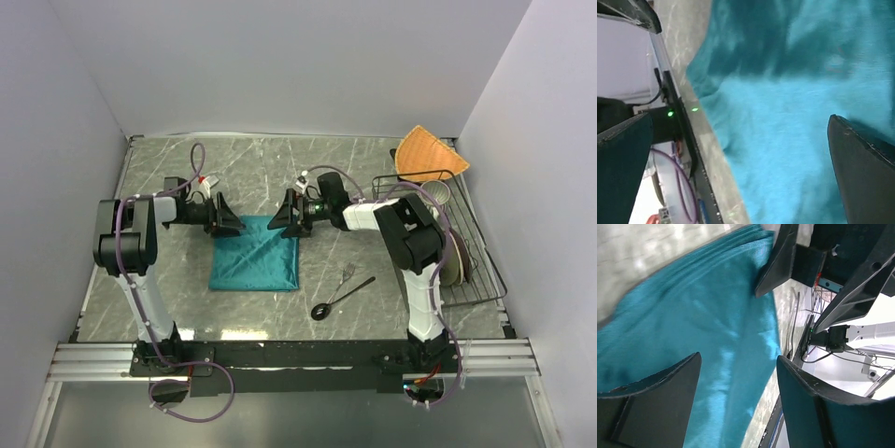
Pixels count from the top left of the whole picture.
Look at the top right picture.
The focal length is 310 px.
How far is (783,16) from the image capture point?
0.627ft

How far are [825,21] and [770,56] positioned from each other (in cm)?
6.2

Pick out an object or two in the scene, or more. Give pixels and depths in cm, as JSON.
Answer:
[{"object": "napkin", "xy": [822, 54], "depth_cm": 16.2}]

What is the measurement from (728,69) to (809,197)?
141 millimetres

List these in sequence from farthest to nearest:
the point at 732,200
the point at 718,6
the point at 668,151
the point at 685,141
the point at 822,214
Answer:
the point at 668,151
the point at 685,141
the point at 732,200
the point at 718,6
the point at 822,214

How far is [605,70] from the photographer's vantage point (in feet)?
2.55

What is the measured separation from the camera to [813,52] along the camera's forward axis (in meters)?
0.17

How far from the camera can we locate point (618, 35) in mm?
710

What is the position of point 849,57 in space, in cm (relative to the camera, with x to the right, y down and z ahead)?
(4.9, -2.6, 14.5)

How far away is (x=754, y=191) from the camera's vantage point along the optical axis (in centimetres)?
27.3

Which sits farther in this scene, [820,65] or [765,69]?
[765,69]

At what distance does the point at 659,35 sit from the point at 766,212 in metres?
0.48

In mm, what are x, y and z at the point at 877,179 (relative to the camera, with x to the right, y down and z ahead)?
(39, 20, 94)

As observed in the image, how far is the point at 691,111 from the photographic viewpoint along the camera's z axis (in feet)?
1.55

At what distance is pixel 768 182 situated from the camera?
0.25 meters

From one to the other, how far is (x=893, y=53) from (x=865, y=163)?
0.159ft

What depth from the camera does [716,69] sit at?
0.31 metres

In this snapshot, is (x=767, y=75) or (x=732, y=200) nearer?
(x=767, y=75)
